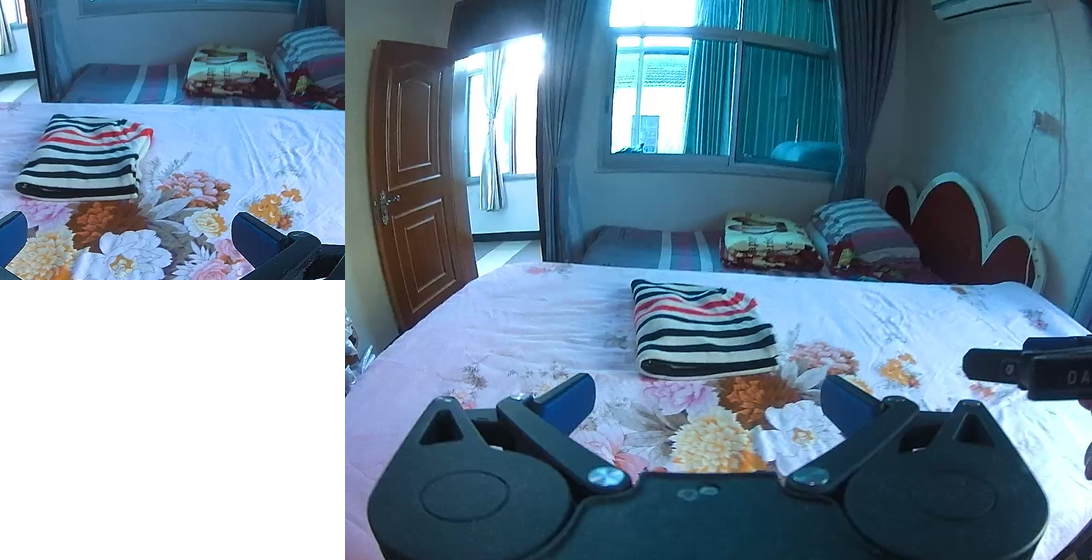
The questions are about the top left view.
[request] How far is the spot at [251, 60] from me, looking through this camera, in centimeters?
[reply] Roughly 168.3 centimeters from the viewpoint.
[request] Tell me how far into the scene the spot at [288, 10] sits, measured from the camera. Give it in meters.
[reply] About 2.002 meters from the camera.
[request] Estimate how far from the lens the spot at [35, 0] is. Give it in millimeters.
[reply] Roughly 1807 millimeters from the viewpoint.
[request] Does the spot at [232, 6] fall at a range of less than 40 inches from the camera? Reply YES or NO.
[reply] NO
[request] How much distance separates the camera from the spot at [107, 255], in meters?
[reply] 0.368 meters.
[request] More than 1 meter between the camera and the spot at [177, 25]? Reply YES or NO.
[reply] YES
